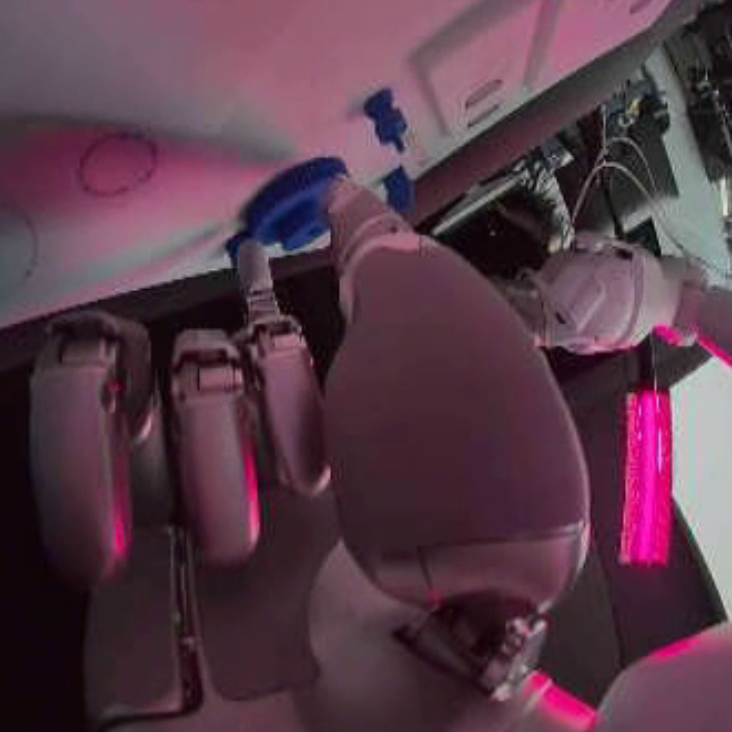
Please compute the straight-line distance between the spot at pixel (404,38) and the spot at pixel (187,298). In cm, please.
23.0
The spot at pixel (187,298) nearer to the lens than the spot at pixel (424,94)? Answer yes or no.
No.
Depth estimate for the spot at pixel (404,38), please. In cm, please.
7.5
Tell me the distance from the viewpoint to the spot at pixel (258,196). In cm, please.
12.8
Determine whether the spot at pixel (353,165) is positioned at a distance of less than 8 cm from the camera. Answer yes or no.
No.
What's the distance from my viewpoint to the spot at pixel (194,120) in cm?
6.3
Does the spot at pixel (298,92) lie beyond 5 cm of the camera? Answer yes or no.
Yes.
What's the length of the vector from the spot at pixel (194,120) to the spot at pixel (353,165) in cm?
11.1
